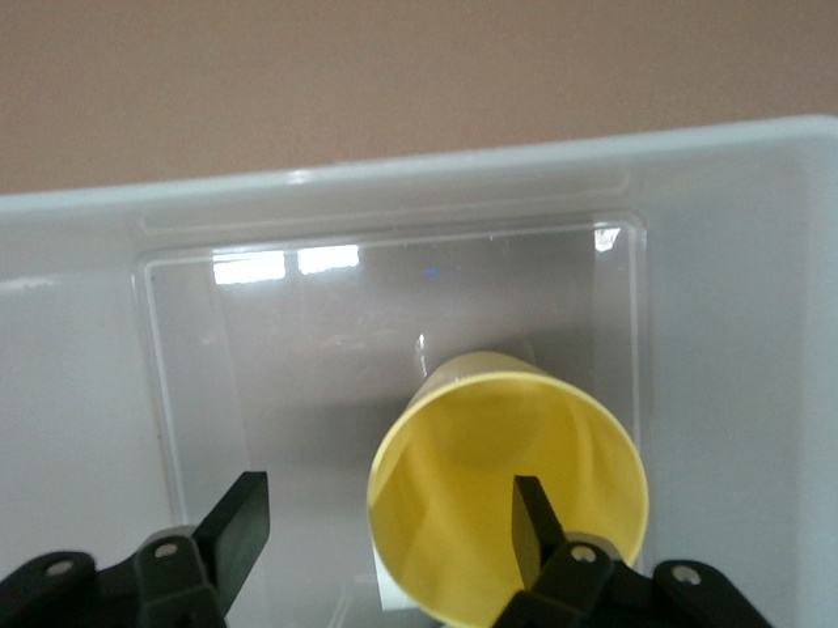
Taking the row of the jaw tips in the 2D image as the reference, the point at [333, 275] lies above it.
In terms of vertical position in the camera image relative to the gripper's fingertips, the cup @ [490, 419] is further up.
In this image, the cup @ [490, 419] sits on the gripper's right.
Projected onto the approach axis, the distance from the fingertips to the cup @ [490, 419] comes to 0.06 m.
